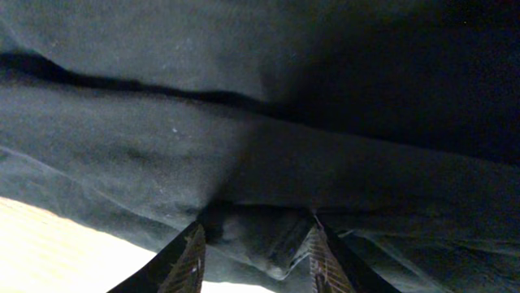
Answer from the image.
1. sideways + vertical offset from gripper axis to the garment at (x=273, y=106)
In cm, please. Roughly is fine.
Right 1 cm / up 4 cm.
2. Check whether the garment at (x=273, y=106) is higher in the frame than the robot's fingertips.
Yes.
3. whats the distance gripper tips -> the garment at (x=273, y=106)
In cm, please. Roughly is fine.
Roughly 5 cm.
